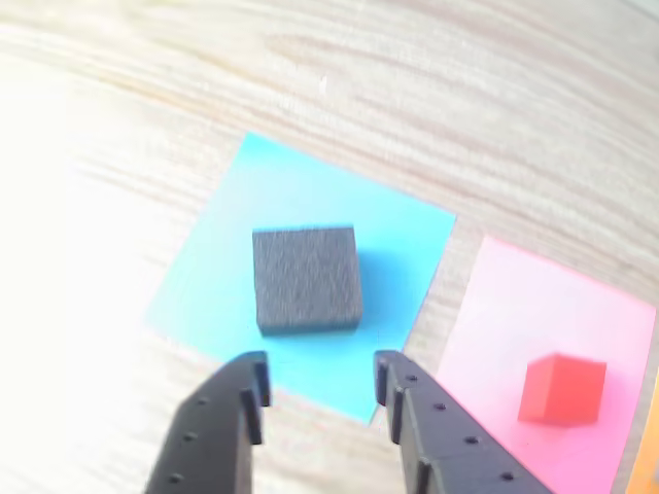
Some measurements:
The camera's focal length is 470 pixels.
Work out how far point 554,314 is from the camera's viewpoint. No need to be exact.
25 cm

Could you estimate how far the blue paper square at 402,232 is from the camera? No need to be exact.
27 cm

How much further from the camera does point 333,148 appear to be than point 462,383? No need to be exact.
4 cm

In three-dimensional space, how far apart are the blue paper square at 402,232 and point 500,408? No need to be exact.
12 cm

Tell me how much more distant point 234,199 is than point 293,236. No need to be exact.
4 cm

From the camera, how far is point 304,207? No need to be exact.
27 cm

